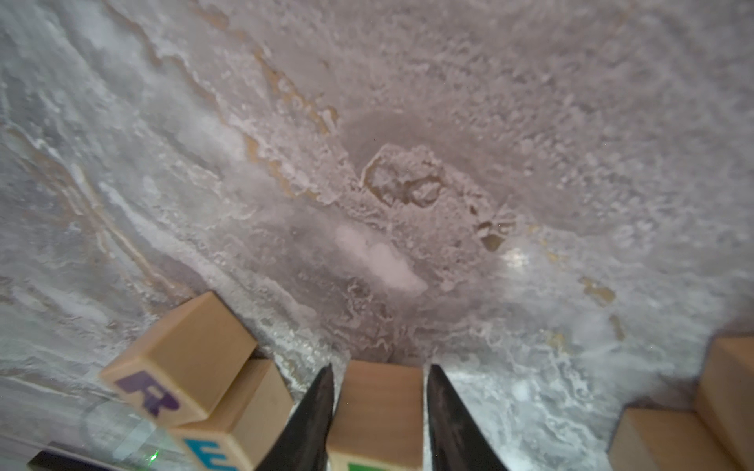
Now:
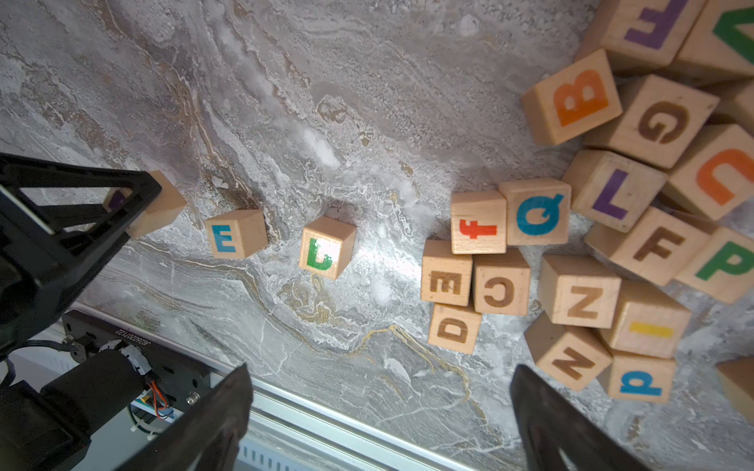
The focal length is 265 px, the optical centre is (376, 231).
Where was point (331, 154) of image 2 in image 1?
[406, 268]
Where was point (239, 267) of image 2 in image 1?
hidden
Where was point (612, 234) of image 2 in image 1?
out of view
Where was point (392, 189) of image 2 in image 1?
[555, 328]
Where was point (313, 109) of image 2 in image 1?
[354, 182]
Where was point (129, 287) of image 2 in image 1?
[98, 436]
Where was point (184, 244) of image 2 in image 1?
hidden
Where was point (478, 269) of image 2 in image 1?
out of view
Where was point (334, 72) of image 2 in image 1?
[404, 82]
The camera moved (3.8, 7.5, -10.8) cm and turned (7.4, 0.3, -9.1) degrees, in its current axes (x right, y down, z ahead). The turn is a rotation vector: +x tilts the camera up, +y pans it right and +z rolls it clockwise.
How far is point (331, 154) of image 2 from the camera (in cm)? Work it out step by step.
Match in image 1: (406, 268)
Lens distortion: small
Corrected for the turn = (406, 268) rotated by (-7.4, -0.3, 9.1) degrees = (396, 308)
Disparity in y = 308 − 154 = 154 px
Pixels from centre = 308 − 231 = 77 px
Depth = (focal length × move down − pixels from centre × move ahead) / disparity = (265 × 7.5 − 77 × (-10.8)) / 154 = (1987.5 − (-831.6)) / 154 = 2819.1 / 154 = 18.3 cm
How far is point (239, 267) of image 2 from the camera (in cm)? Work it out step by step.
Match in image 1: hidden, so can't triangulate
Estimated depth ≈ 24.0 cm
